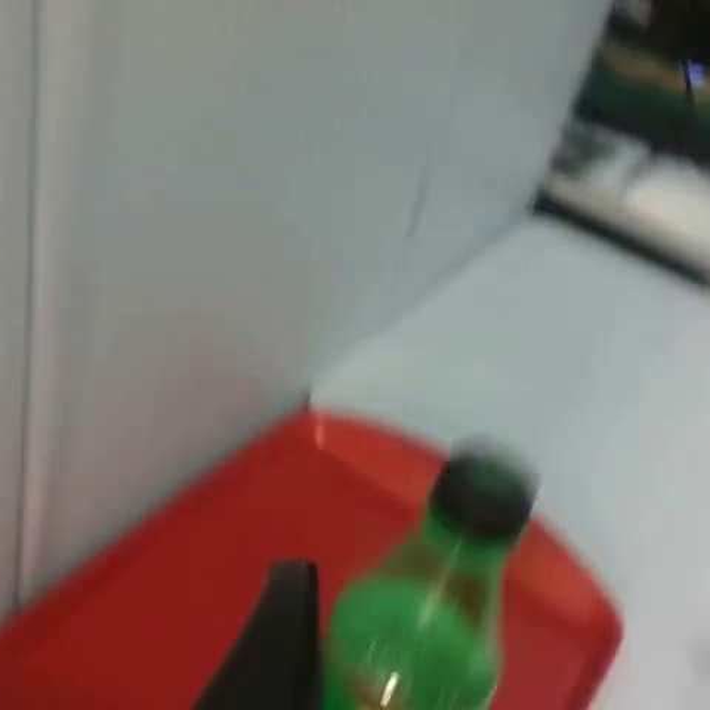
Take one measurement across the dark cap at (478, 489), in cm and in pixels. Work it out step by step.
Real size ≈ 2.9 cm
Edges: (443, 472), (530, 515)
Size in pixels = √((530 - 443)² + (515 - 472)²) = 97 px
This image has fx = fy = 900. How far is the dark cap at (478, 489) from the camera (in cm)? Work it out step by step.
Depth = focal length × real size / size in pixels = 900 × 2.9 / 97 = 26.9 cm
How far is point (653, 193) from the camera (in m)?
1.264
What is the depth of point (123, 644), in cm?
50.5
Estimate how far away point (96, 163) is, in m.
0.353
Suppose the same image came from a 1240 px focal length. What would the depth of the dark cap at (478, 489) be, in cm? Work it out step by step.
Depth = focal length × real size / size in pixels = 1240 × 2.9 / 97 = 37.1 cm
